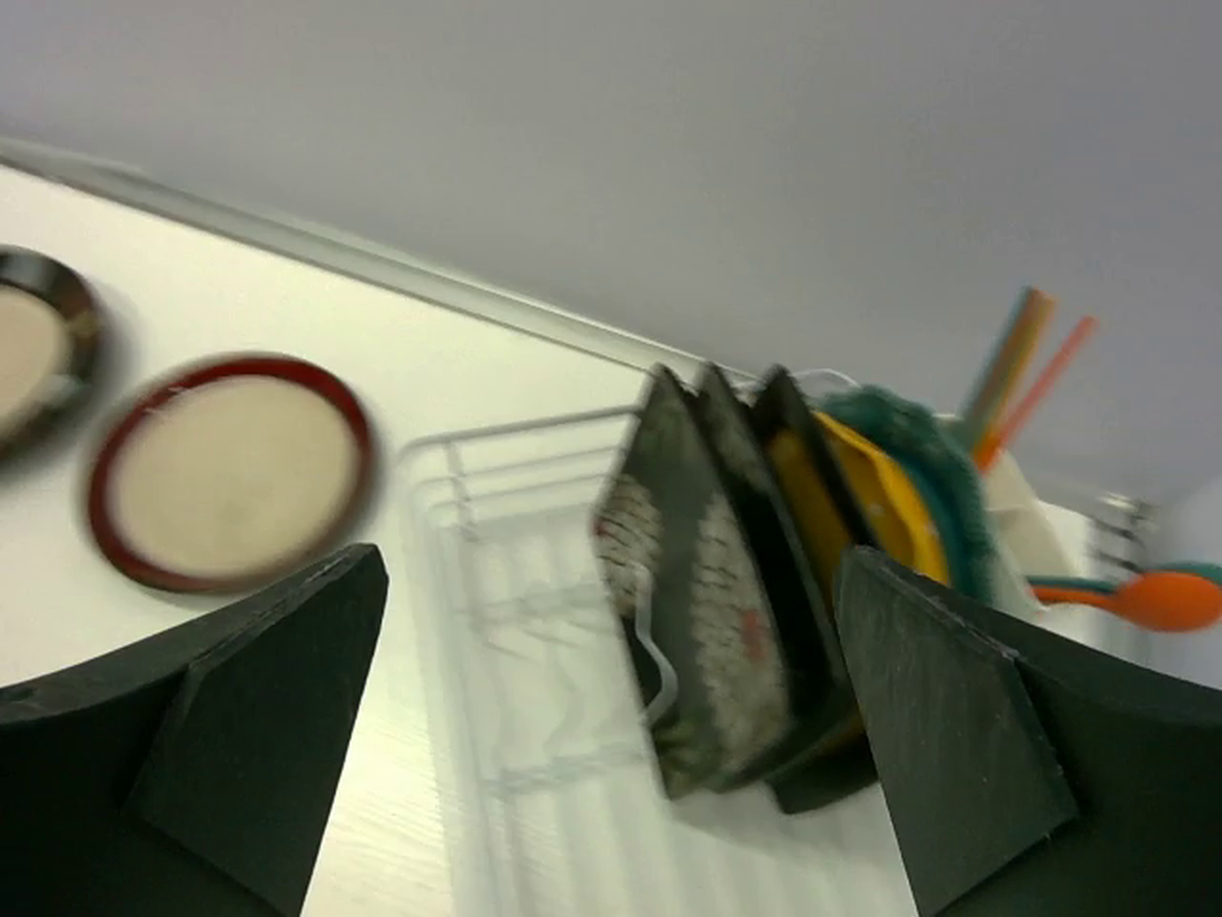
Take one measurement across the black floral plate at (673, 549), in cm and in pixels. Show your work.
True size ≈ 19.4 cm
Opposite edges: (639, 422), (739, 773)
Apparent size = √((739 − 639)² + (773 − 422)²) = 365 px
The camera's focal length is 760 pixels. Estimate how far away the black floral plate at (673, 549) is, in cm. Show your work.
Distance = focal length × true size / apparent size = 760 × 19.4 / 365 = 40.4 cm
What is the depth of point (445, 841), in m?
0.442
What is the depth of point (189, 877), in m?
0.083
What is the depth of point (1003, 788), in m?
0.083
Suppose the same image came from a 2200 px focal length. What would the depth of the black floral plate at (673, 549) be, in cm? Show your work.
Distance = focal length × true size / apparent size = 2200 × 19.4 / 365 = 116.9 cm
